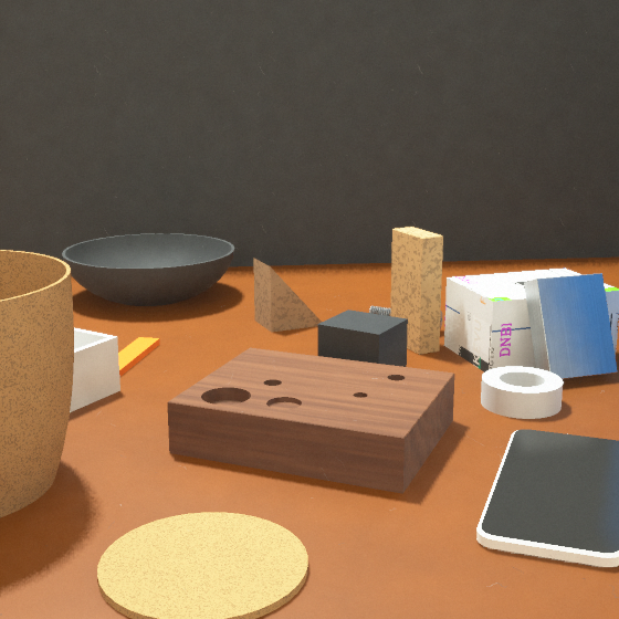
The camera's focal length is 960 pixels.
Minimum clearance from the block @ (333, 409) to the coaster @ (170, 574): 2.5 inches
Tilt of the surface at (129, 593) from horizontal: 0°
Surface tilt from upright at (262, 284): 0°
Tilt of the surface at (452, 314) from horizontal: 90°
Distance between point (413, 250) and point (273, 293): 5.5 inches
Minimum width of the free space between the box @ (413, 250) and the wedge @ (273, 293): 2.9 inches
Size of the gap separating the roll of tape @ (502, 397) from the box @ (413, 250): 3.9 inches
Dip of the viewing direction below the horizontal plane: 15°
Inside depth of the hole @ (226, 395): 0.3 inches
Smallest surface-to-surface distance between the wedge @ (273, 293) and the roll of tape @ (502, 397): 8.5 inches
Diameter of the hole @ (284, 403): 0.9 inches
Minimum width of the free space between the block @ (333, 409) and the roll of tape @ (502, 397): 1.3 inches
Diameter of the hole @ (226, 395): 1.2 inches
